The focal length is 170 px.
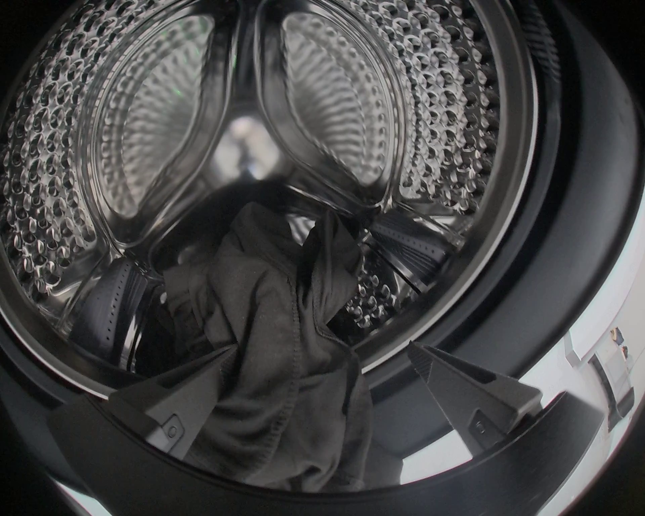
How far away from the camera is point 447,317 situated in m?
0.103

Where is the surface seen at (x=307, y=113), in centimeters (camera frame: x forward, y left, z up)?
(18.3, 1.8, 18.3)

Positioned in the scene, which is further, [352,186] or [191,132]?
[352,186]

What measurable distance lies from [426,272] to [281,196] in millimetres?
224

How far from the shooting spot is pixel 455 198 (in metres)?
0.199

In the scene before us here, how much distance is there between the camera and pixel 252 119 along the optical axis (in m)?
0.162

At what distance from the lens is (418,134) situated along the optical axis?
21.8 cm

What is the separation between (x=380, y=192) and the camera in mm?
309

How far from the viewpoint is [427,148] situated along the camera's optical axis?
0.705 ft

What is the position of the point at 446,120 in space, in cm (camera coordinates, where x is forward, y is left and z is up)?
(16.5, -16.8, 18.6)

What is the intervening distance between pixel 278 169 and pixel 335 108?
0.396 feet

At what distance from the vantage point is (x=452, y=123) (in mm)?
160

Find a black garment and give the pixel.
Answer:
(282, 350)

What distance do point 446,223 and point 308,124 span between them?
235 millimetres

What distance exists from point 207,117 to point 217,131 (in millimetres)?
20

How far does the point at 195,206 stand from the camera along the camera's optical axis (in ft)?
0.608

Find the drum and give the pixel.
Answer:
(269, 134)

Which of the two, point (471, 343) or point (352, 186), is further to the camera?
point (352, 186)

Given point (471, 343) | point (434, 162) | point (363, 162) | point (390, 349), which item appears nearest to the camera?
point (471, 343)
